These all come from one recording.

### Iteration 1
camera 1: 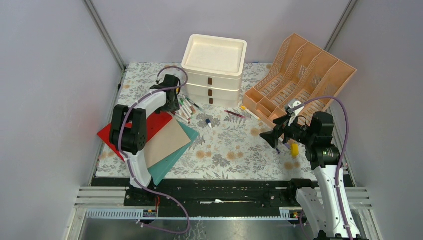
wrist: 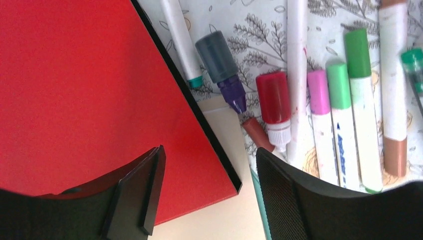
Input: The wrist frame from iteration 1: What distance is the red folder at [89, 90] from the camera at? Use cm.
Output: Roughly 16.6 centimeters.

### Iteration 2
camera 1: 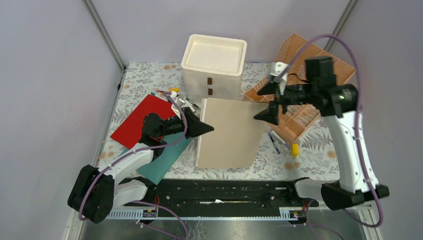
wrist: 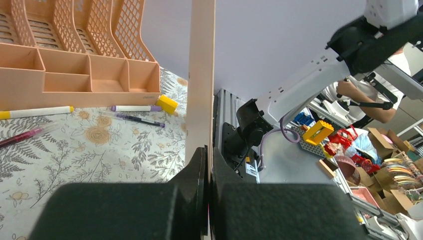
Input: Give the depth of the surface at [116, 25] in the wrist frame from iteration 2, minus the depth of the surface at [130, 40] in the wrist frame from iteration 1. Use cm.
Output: 51.0 centimeters.

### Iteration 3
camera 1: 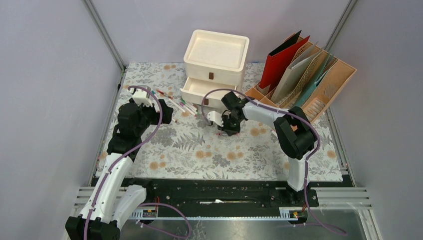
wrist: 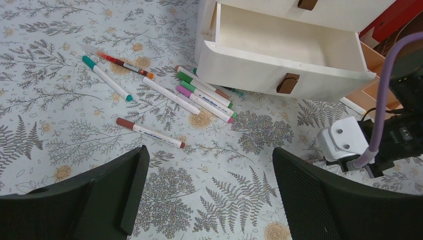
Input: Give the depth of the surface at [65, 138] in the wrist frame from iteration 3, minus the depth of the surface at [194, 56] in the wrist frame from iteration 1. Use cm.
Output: 18.6 centimeters.
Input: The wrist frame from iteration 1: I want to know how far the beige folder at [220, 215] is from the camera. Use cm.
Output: Roughly 18.5 centimeters.
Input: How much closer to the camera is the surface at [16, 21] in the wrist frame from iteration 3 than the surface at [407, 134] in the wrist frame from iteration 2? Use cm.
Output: 351.1 centimeters.
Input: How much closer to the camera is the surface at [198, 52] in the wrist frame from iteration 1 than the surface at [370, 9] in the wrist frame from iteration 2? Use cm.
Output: 23.1 centimeters.
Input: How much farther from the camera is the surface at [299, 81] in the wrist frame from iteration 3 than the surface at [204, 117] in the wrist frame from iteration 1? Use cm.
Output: 15.2 centimeters.
